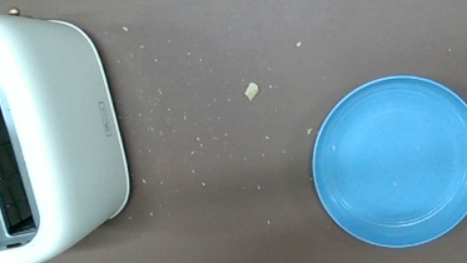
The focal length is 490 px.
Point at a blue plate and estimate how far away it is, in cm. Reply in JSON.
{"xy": [398, 165], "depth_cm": 56.7}
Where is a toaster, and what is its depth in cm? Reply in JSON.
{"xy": [20, 82], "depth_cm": 39.4}
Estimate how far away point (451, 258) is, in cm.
59.1
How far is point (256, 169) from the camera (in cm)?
57.1
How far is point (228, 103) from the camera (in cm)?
55.9
